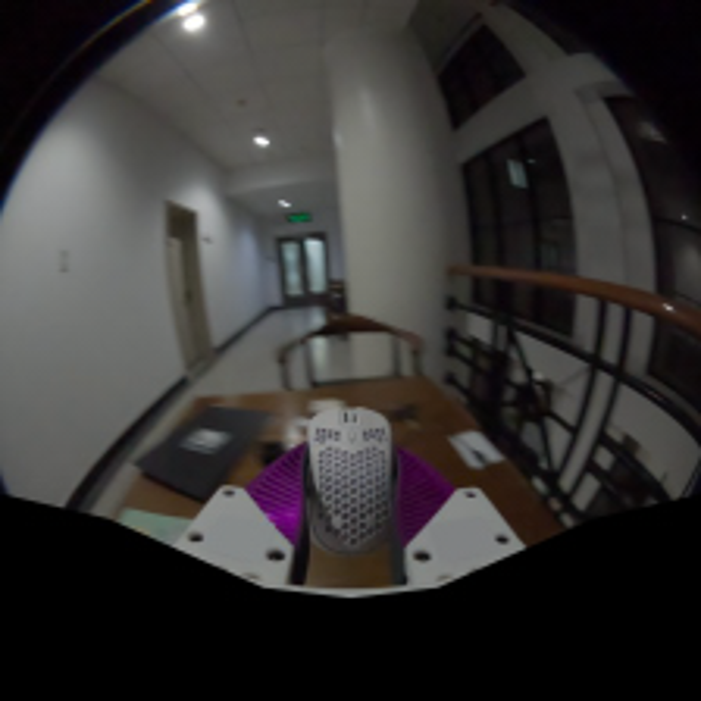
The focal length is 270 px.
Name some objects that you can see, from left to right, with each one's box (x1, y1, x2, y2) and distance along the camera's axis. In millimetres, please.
- black laptop: [138, 407, 269, 501], 439 mm
- wooden chair: [279, 316, 422, 388], 1431 mm
- white card: [448, 432, 504, 469], 436 mm

